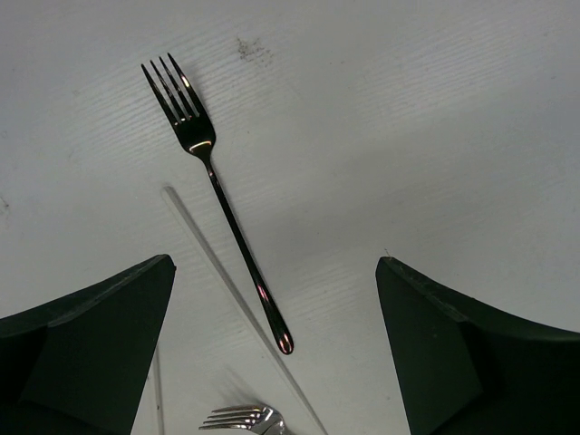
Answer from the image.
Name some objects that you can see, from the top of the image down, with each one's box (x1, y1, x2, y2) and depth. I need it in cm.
1. black fork: [141, 53, 294, 354], 21.9 cm
2. silver fork: [198, 405, 287, 435], 27.7 cm

